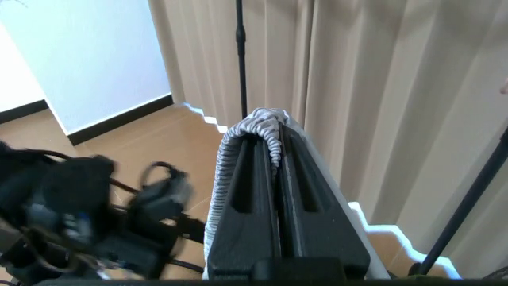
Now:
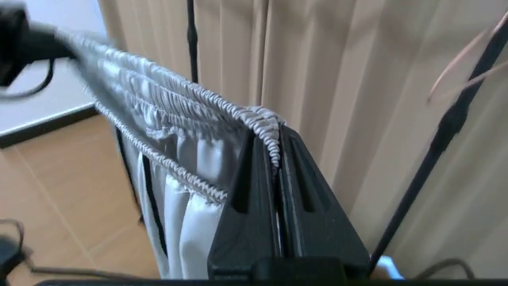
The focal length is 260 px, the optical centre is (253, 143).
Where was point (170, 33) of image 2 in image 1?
[216, 33]
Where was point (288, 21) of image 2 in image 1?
[336, 13]
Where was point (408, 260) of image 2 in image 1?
[468, 262]
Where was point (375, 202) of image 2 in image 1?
[429, 198]
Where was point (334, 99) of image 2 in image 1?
[385, 92]
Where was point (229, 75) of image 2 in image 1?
[275, 71]
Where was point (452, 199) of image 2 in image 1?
out of view
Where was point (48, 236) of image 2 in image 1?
hidden
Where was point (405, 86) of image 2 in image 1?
[467, 75]
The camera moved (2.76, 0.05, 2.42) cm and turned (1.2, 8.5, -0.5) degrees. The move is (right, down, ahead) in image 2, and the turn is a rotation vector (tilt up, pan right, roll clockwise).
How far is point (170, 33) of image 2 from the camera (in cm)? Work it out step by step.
In image 1: (216, 33)
Lens distortion: small
Without the rotation = (216, 33) rotated by (-1.2, -8.5, 0.5) degrees = (177, 35)
Parallax in x = 177 - 170 = 7 px, too small to triangulate
Depth by eye ~ 110.5 cm
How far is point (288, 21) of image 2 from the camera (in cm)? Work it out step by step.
In image 1: (336, 13)
Lens distortion: small
Without the rotation = (336, 13) rotated by (-1.2, -8.5, 0.5) degrees = (296, 25)
Parallax in x = 296 - 288 = 8 px, too small to triangulate
Depth by eye ~ 79.3 cm
